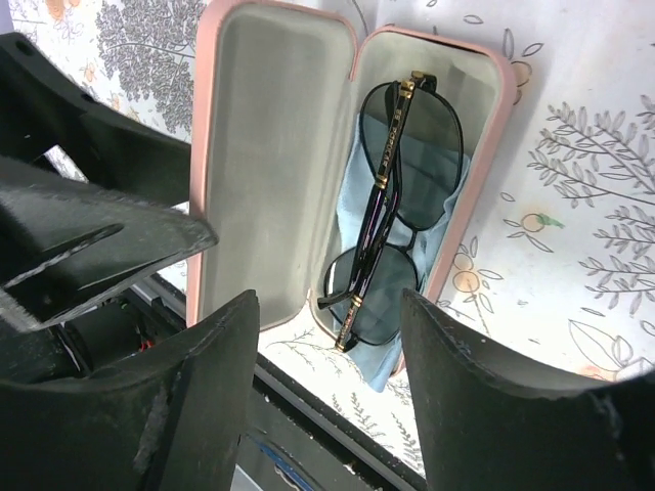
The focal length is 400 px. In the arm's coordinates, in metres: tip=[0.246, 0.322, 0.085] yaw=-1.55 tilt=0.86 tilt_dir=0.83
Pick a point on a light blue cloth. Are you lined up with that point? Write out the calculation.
Light blue cloth: pixel (376, 362)
Going straight down, the gripper lands at: (415, 255)
Gap right in the picture ≈ -0.018 m
Gap up in the picture ≈ -0.069 m
Picture right, in the arm's axes = (cos(yaw), sin(yaw)) = (cos(-1.55), sin(-1.55)) = (0.021, -1.000)
Picture up, in the arm's axes = (-sin(yaw), cos(yaw)) = (1.000, 0.021)
Move = gap right × picture right + gap up × picture up = -0.018 × (0.021, -1.000) + (-0.069) × (1.000, 0.021) = (-0.069, 0.017) m
Goal = tip + move = (0.246, 0.322) + (-0.069, 0.017) = (0.177, 0.339) m
Distance to move = √((-0.069)² + 0.017²) = 0.071 m
Lined up (within 0.02 m)? 0.071 ≥ 0.02, so no
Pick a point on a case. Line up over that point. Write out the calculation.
Case: pixel (285, 77)
Going straight down, the gripper lands at: (415, 255)
Gap right in the picture ≈ -0.035 m
Gap up in the picture ≈ 0.080 m
Picture right, in the arm's axes = (cos(yaw), sin(yaw)) = (cos(-1.55), sin(-1.55)) = (0.021, -1.000)
Picture up, in the arm's axes = (-sin(yaw), cos(yaw)) = (1.000, 0.021)
Move = gap right × picture right + gap up × picture up = -0.035 × (0.021, -1.000) + 0.080 × (1.000, 0.021) = (0.079, 0.037) m
Goal = tip + move = (0.246, 0.322) + (0.079, 0.037) = (0.325, 0.359) m
Distance to move = √(0.079² + 0.037²) = 0.087 m
Lined up already (within 0.02 m)? 0.087 ≥ 0.02, so no
